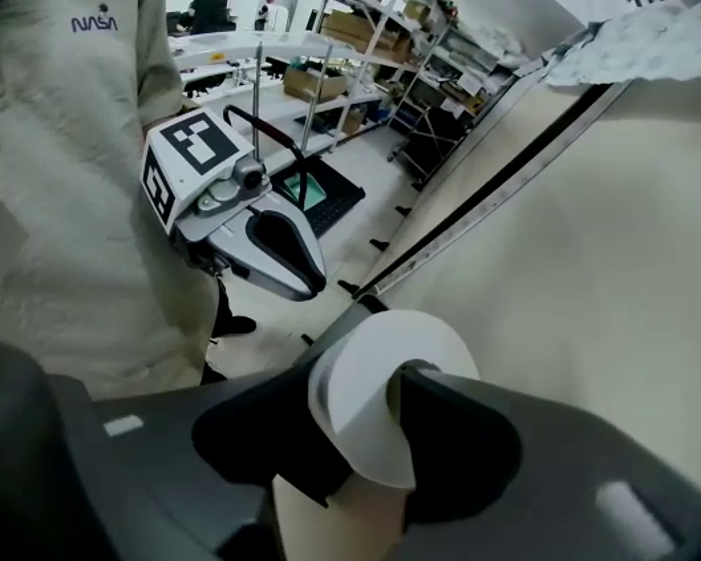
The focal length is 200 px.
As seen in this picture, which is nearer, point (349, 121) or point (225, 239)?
point (225, 239)

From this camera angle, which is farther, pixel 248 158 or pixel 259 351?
pixel 259 351

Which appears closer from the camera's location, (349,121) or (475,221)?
(475,221)

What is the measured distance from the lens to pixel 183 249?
144mm

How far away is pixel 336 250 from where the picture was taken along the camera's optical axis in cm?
147.7

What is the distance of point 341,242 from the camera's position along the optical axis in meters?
1.517

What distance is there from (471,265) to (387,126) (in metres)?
3.450

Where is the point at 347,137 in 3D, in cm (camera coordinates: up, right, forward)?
(179.9, -5.6, 219.0)

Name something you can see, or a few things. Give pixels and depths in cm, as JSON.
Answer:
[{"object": "toilet paper roll", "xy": [367, 394], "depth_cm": 9.1}]

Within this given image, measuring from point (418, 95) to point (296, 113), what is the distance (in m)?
2.439

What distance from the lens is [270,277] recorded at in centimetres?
16.2

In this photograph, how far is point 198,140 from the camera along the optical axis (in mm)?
119

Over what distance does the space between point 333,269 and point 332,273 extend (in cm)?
3.3

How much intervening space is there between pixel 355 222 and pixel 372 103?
1.747 m

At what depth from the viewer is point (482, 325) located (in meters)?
0.175

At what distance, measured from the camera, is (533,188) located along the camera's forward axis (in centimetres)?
30.2

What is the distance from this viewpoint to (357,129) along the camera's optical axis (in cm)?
202.9

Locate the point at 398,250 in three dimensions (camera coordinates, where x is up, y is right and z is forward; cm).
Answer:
(15.3, 24.8, 99.6)
